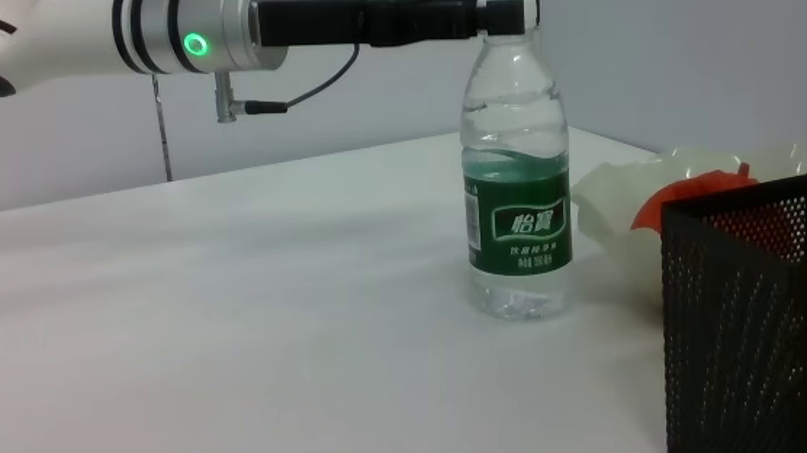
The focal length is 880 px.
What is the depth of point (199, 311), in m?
0.537
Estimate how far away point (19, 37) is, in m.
0.515
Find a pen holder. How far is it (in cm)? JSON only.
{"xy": [778, 269], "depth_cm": 27.1}
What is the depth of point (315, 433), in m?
0.396
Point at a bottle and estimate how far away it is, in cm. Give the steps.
Position in the image: (513, 121)
Edge pixels: (511, 37), (521, 319)
Size in pixels = √((521 − 511)² + (319 − 37)²) = 282 px
True size ≈ 15.5 cm
Depth = focal length × true size ÷ size in pixels = 880 × 15.5 ÷ 282 = 48.4 cm
